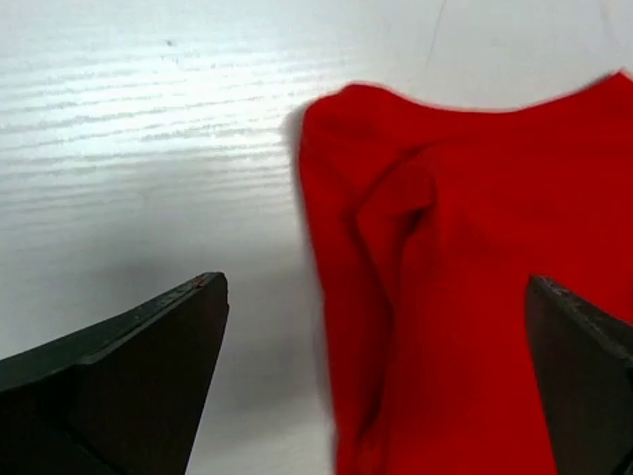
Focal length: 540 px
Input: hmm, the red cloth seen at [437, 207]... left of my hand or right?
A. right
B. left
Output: A.
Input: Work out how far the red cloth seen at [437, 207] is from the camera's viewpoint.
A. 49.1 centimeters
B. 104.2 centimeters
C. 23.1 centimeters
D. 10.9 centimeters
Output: C.
